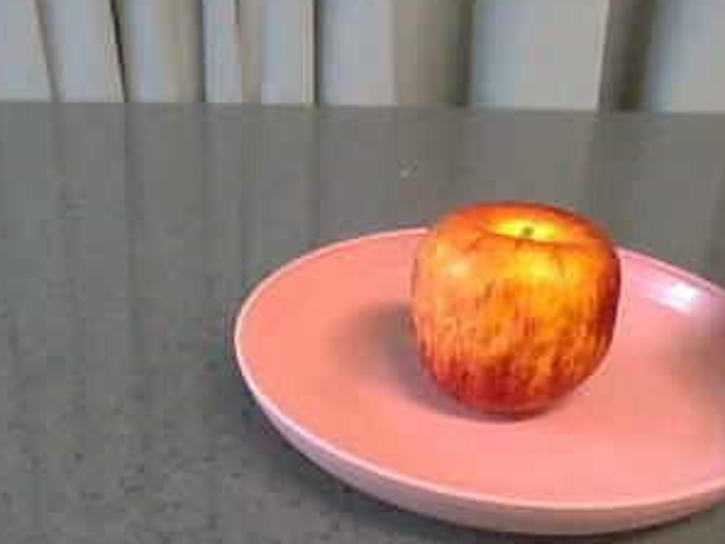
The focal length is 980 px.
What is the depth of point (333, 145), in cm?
63.1
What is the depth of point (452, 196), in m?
0.557
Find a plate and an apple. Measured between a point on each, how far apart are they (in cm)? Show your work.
Plate: at (692, 406), depth ≈ 34.2 cm
Apple: at (518, 281), depth ≈ 30.0 cm
Difference across the image ≈ 8.0 cm
Depth difference = 34.2 − 30.0 = 4.2 cm
Distance = √(difference across the image² + depth difference²) = √(8.0² + 4.2²) = 9.0 cm
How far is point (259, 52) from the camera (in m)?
0.700
